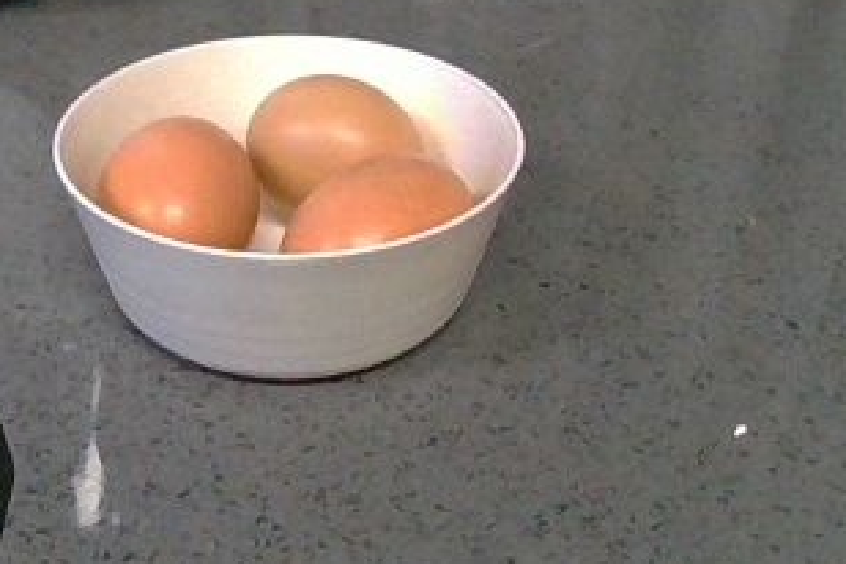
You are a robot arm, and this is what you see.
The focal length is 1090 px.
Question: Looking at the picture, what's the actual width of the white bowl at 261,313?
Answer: 9.6 cm

